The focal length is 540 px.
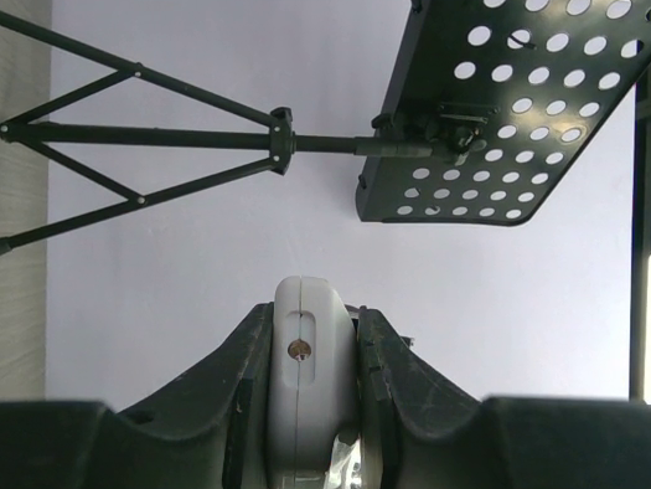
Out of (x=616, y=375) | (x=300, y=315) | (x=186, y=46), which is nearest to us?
(x=300, y=315)

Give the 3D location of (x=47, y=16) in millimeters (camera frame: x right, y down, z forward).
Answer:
(-367, -301, 704)

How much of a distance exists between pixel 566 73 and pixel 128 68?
46.8 centimetres

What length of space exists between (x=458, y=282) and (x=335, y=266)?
0.20 meters

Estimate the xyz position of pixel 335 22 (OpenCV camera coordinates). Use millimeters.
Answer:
(15, -339, 822)

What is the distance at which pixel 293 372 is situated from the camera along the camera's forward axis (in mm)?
112

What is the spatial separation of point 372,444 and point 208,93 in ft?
1.71

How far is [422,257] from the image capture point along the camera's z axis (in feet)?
2.77

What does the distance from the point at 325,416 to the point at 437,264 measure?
2.502 ft

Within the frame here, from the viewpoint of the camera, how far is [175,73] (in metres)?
0.78

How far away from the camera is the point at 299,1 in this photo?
811mm

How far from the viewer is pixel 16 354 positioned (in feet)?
2.02

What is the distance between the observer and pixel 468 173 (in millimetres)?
731

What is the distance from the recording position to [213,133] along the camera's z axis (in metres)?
0.59

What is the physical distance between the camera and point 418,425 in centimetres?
6.5

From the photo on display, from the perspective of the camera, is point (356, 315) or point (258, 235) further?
point (258, 235)

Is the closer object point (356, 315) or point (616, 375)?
point (356, 315)

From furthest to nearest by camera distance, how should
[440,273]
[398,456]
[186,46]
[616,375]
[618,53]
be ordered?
[616,375]
[440,273]
[186,46]
[618,53]
[398,456]

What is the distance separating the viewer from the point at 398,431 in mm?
67

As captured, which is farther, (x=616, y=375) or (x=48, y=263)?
(x=616, y=375)

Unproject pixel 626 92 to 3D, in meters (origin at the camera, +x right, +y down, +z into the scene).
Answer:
(0.353, -0.178, 0.627)

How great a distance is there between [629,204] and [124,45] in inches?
33.37

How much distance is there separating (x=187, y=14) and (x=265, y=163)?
0.34 metres
